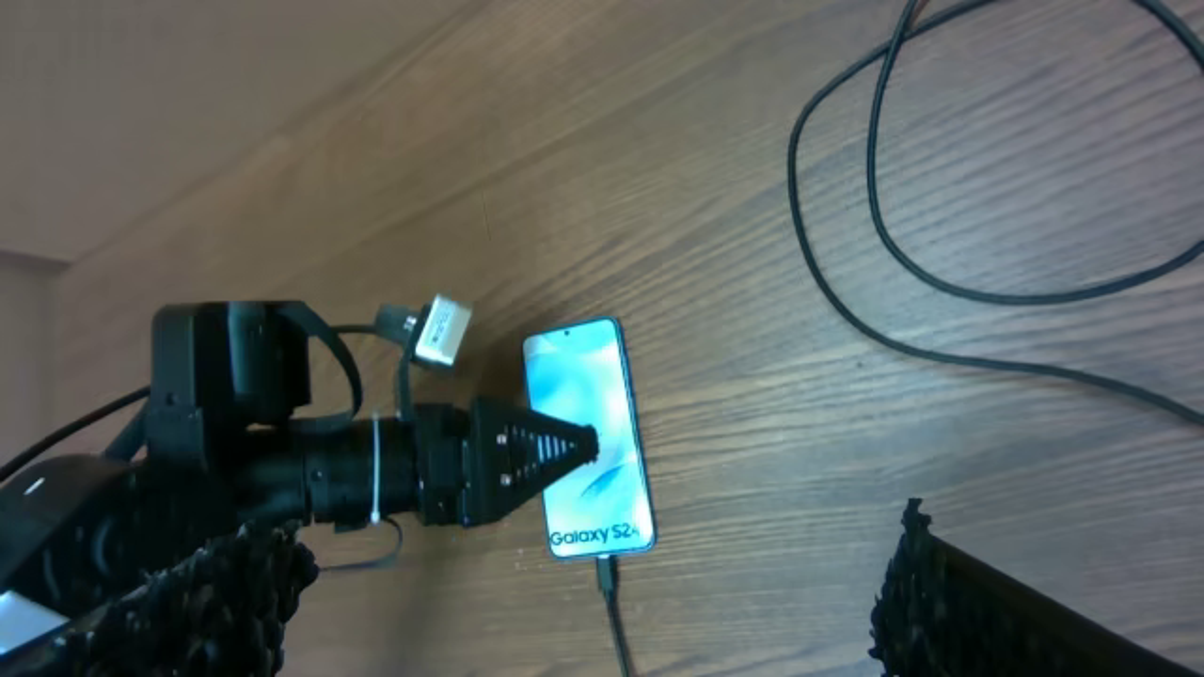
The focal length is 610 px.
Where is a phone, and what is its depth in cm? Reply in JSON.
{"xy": [574, 356], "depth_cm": 43.7}
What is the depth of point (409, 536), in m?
0.500
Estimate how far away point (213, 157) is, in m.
0.664
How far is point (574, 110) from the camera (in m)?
0.473
